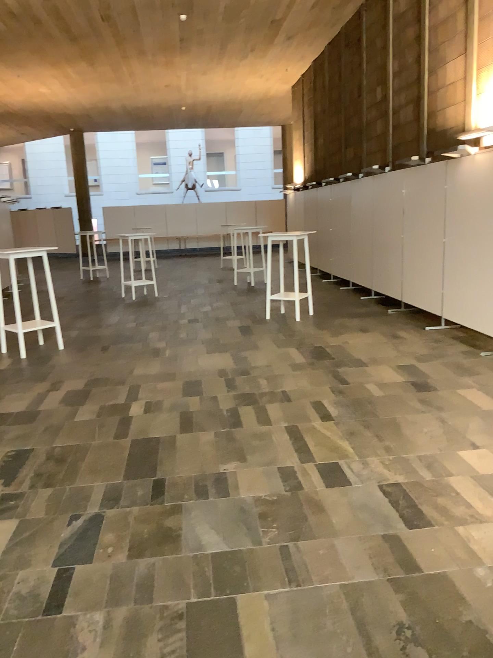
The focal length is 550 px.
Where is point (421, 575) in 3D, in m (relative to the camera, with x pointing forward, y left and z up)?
(2.21, -0.71, -1.03)

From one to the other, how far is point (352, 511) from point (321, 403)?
1.53m

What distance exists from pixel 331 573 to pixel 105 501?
1280mm

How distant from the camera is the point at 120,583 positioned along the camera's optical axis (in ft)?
7.36

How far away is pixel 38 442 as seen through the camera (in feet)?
12.2

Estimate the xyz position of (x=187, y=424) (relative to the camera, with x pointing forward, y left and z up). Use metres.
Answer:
(3.91, 0.41, -0.73)

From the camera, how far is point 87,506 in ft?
9.37

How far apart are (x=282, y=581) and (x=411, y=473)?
1.17 metres

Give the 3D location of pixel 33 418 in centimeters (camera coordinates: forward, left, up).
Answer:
(412, 160, -73)

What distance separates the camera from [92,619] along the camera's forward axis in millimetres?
2055

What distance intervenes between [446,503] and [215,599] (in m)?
1.28

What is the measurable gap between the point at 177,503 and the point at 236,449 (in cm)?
69

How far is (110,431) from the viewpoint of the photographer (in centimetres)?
382

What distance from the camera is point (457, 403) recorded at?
4.05 meters

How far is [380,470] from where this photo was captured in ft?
10.2

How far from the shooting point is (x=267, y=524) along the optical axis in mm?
2621

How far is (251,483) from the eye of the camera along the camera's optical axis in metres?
3.03
